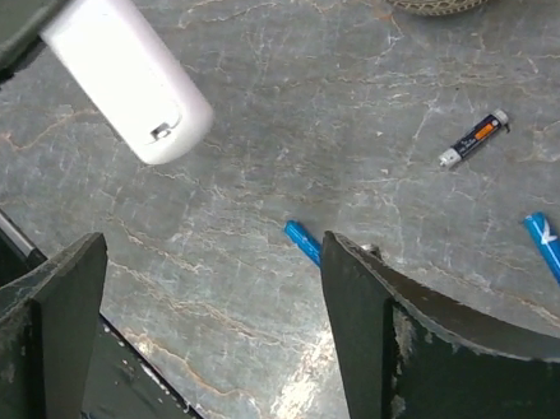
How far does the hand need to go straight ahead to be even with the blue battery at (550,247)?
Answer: ~4.9 cm.
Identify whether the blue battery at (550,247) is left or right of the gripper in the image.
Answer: Right.
